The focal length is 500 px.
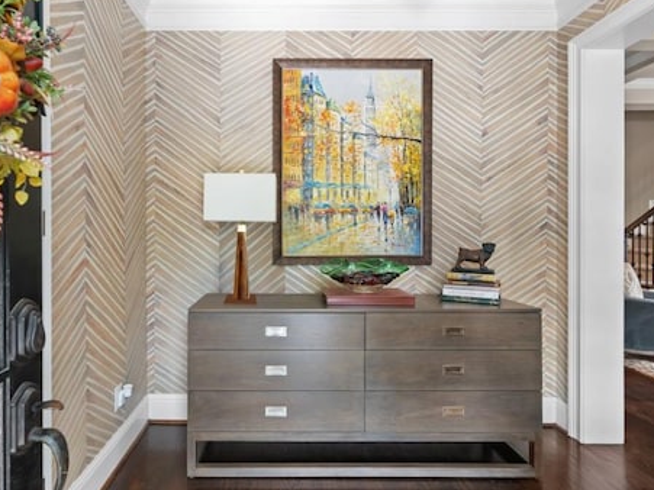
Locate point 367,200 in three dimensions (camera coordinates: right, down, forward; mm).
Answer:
(239, -270, 3074)

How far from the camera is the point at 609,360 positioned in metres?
2.97

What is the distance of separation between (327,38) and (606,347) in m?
2.39

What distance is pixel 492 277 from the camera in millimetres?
2685

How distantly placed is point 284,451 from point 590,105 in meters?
2.53

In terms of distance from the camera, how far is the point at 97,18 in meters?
2.11

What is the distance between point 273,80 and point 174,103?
0.62 m

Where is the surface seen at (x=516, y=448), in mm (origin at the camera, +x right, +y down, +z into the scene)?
(989, 1071, 2779)

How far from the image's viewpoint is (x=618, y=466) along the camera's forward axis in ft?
8.84

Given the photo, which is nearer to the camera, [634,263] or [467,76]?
[467,76]

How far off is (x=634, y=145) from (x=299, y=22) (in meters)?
6.37

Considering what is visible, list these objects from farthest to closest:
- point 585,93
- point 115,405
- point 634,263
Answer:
point 634,263 > point 585,93 > point 115,405

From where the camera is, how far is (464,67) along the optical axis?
313 centimetres

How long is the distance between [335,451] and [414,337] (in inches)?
30.8

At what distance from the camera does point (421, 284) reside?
124 inches

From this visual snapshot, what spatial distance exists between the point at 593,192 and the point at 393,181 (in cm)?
108

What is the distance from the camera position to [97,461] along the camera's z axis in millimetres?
2170

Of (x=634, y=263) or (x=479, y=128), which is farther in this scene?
(x=634, y=263)

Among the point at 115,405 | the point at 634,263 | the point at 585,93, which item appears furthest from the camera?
the point at 634,263

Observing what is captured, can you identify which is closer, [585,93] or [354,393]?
[354,393]

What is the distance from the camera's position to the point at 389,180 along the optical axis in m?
3.08

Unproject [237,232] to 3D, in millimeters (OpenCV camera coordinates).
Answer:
(-498, -68, 2714)

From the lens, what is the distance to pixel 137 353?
2749 mm
